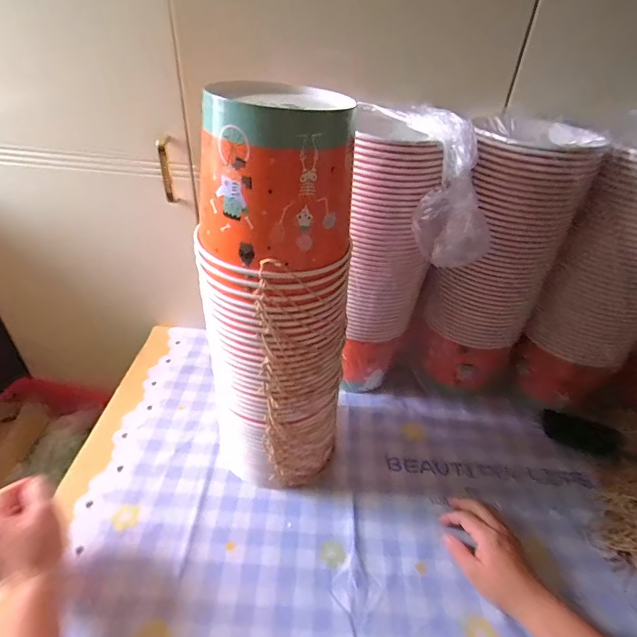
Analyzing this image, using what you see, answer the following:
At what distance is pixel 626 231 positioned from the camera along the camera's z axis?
556 mm

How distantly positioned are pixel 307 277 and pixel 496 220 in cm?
34.0

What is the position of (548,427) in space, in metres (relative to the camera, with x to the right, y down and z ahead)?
(0.410, 0.194, 0.718)

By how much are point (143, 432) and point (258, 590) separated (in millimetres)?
294

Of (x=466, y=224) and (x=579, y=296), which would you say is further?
(x=579, y=296)

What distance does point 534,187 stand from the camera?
1.751ft

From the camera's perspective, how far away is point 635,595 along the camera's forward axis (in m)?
0.503

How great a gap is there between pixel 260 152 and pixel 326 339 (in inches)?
8.18

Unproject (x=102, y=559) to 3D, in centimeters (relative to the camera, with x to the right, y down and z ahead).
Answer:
(-25.9, 28.9, 48.4)

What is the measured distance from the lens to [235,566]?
48.1cm

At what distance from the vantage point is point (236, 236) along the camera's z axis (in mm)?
354

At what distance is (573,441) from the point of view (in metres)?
0.699

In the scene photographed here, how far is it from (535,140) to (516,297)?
226mm

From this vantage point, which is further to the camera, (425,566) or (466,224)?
(425,566)

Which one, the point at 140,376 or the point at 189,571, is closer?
the point at 189,571

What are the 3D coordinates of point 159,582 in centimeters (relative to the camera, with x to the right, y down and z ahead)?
(-18.3, 30.4, 46.4)

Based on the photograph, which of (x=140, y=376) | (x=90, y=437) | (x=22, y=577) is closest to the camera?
(x=22, y=577)

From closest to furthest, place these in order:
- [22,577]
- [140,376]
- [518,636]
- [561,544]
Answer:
1. [22,577]
2. [518,636]
3. [561,544]
4. [140,376]

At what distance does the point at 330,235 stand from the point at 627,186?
44.9cm

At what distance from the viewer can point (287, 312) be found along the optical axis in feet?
1.266

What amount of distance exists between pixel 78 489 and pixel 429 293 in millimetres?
588

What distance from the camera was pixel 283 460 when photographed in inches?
20.59

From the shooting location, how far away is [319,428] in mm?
530
